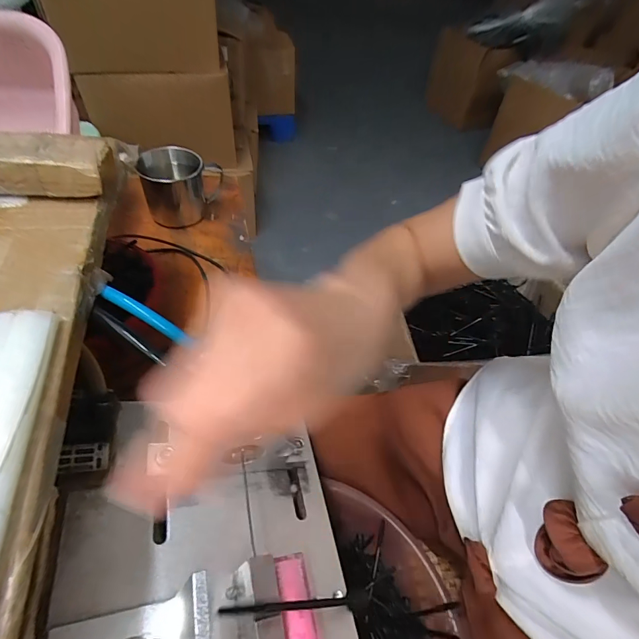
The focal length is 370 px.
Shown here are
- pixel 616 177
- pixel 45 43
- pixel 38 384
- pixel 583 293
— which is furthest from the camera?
pixel 45 43

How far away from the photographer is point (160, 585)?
0.202m

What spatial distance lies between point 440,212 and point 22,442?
32.8 cm

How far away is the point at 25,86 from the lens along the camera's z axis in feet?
1.300

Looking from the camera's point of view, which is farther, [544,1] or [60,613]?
[544,1]

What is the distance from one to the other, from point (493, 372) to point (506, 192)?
0.812 feet

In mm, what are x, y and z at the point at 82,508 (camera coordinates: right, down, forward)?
(-132, 105, 209)

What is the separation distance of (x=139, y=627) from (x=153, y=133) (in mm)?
1323

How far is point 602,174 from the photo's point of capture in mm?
197

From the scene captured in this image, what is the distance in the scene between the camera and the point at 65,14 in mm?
934

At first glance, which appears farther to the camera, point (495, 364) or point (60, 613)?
point (495, 364)

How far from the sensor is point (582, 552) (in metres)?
0.255

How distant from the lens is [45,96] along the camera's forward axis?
1.336 ft

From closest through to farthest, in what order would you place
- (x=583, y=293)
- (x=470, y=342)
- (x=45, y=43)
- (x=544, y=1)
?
(x=583, y=293) → (x=45, y=43) → (x=470, y=342) → (x=544, y=1)

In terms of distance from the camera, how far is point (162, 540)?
21.6 cm

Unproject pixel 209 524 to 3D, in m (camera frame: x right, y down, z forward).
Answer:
(-0.067, 0.125, 0.229)

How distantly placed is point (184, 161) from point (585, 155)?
0.418 meters

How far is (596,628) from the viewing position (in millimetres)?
273

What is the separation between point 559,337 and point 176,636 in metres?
0.278

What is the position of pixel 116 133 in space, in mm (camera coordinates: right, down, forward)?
(-660, -604, 1219)

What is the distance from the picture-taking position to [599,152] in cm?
19.5

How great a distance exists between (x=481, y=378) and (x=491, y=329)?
38.8cm

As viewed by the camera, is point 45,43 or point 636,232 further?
point 45,43
